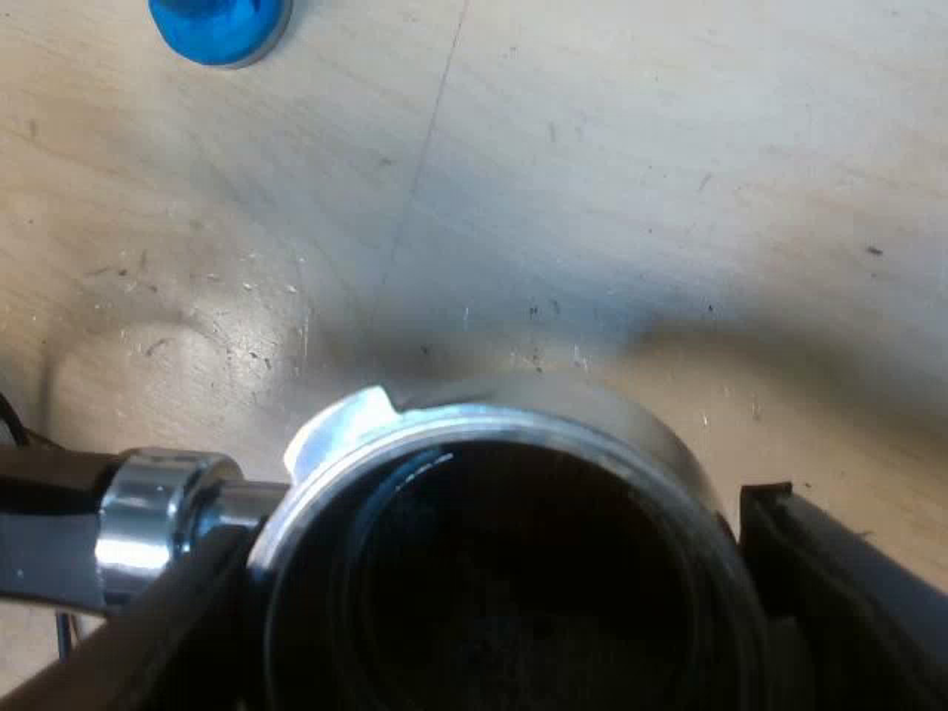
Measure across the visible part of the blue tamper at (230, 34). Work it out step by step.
Physical size ~ 4.2 cm
Edges: (160, 34), (283, 34)
Size in the image = 283 - 160 = 123 px
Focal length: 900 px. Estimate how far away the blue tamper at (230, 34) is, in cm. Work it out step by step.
Distance = focal length * physical size / size in the image = 900 * 4.2 / 123 = 30.7 cm
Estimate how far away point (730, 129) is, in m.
0.279
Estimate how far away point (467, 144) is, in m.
0.301
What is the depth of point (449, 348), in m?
0.307
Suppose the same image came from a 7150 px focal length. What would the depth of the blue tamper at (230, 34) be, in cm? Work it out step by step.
Distance = focal length * physical size / size in the image = 7150 * 4.2 / 123 = 244.1 cm
